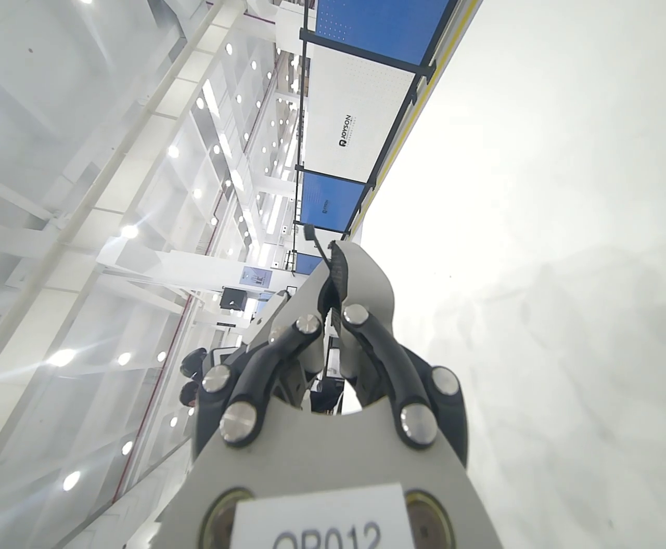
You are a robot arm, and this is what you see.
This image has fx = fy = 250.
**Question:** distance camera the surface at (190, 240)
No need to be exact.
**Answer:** 6.2 metres

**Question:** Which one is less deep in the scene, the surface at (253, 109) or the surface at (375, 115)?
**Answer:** the surface at (375, 115)

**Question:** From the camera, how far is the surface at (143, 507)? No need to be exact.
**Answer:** 5.1 metres

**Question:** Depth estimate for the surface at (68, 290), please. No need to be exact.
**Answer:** 3.9 metres

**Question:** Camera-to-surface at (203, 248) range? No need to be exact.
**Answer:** 6.5 metres

